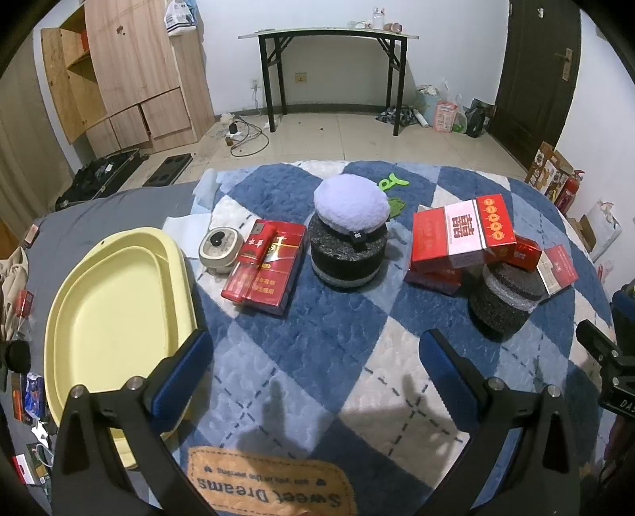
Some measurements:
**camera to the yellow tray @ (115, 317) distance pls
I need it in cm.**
22.1

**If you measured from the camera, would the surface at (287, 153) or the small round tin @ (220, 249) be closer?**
small round tin @ (220, 249)

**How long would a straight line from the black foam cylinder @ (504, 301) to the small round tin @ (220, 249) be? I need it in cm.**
26.6

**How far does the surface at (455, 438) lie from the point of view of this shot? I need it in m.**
0.141

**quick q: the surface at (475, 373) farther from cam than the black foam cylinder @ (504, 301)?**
no

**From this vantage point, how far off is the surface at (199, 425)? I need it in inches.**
6.5

